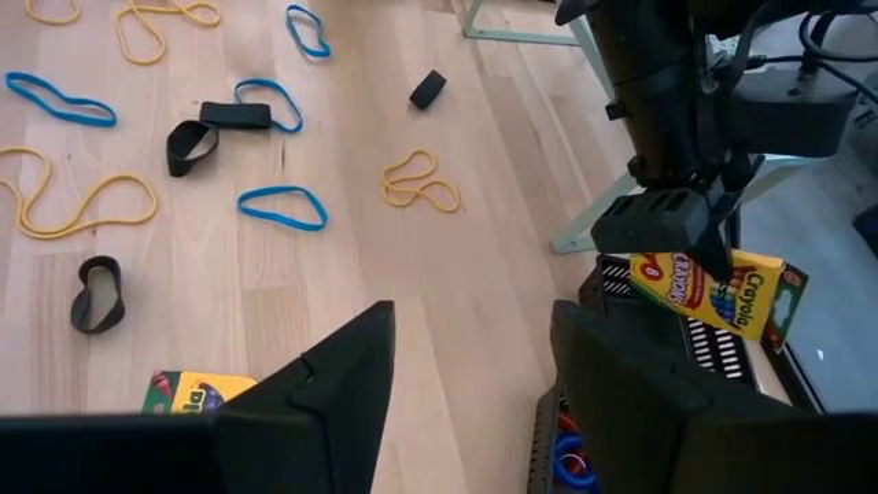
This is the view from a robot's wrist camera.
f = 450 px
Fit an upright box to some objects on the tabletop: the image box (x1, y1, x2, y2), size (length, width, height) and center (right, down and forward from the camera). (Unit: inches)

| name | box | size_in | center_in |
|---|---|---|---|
| black velcro strap | [199, 102, 272, 130] | [2.2, 0.8, 0.7] | [-7.1, -4.5, 15.5] |
| black velcro strap | [410, 70, 446, 110] | [1.8, 0.8, 0.7] | [-0.5, -6.6, 19.2] |

